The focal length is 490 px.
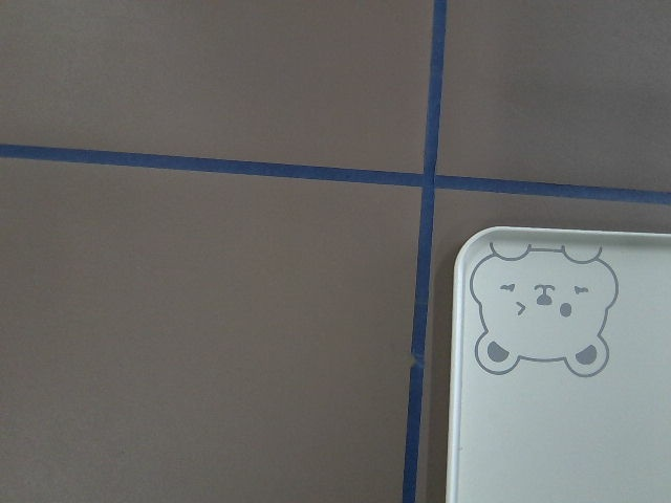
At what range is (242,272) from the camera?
0.365 meters

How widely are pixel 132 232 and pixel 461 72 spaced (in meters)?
0.276

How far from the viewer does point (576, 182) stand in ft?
1.220

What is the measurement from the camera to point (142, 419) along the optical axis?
1.183 ft

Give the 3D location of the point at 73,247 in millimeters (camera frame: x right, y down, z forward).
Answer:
(-195, -5, 362)

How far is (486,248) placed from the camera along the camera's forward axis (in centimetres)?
36.7

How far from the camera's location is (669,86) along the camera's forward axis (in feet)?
1.230

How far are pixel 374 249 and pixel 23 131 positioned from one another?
0.910 ft

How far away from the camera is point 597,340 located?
0.367 m

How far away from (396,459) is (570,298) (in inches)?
7.02

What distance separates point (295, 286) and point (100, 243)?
14.8cm

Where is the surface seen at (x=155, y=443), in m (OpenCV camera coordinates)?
(-0.133, 0.140, 0.360)

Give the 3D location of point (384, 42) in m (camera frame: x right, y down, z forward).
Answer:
(0.037, -0.161, 0.371)

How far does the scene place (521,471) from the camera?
1.190ft

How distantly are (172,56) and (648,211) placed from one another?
0.381 metres

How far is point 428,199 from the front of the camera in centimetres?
36.9

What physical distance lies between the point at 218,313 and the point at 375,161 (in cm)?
16.4

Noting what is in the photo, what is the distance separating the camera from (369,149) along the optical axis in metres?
0.369
